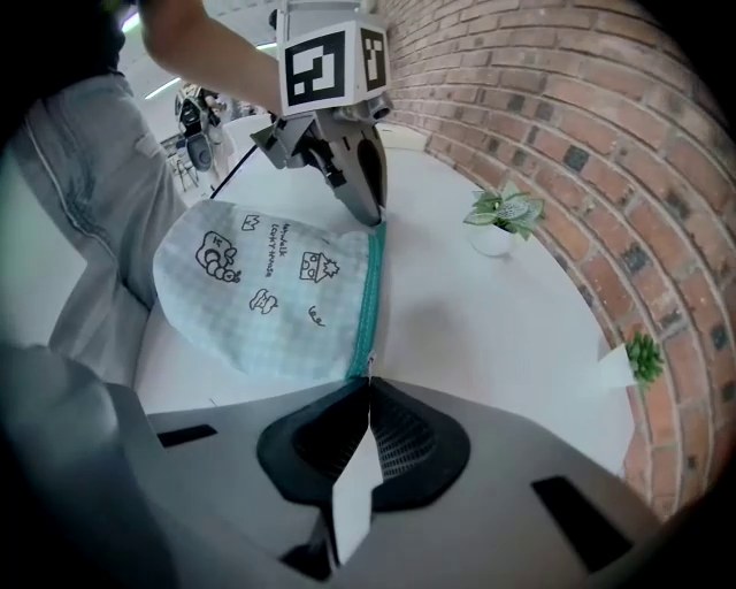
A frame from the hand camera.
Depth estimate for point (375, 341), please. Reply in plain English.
The z-distance from the camera to point (375, 341) is 4.9 in.
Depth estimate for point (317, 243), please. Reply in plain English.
The z-distance from the camera to point (317, 243) is 5.4 in.
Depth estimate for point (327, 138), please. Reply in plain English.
The z-distance from the camera to point (327, 138) is 4.3 in.
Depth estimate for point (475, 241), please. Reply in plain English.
The z-distance from the camera to point (475, 241) is 7.6 in.
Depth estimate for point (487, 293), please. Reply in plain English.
The z-distance from the camera to point (487, 293) is 6.4 in.
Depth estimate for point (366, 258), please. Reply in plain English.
The z-distance from the camera to point (366, 258) is 5.7 in.
